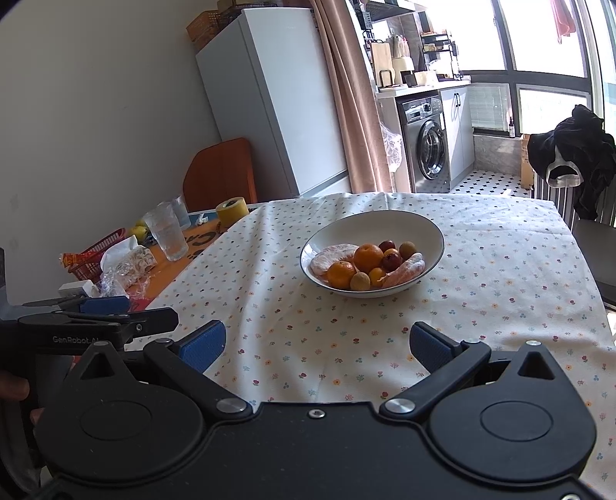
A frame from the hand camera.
distance the fridge at pixel (x=277, y=104) and the red basket at pixel (x=96, y=259)
Options: 0.865 metres | 1.419 metres
0.865 metres
please estimate depth for the flowered tablecloth at pixel (x=501, y=277)
Options: 0.075 metres | 0.198 metres | 0.122 metres | 0.323 metres
0.323 metres
depth check: the fridge at pixel (x=277, y=104) vs the white bowl at pixel (x=424, y=227), which is farther
Options: the white bowl | the fridge
the fridge
distance from camera to point (x=421, y=132)?
Options: 4.150 metres | 6.508 metres | 1.687 metres | 2.646 metres
1.687 metres
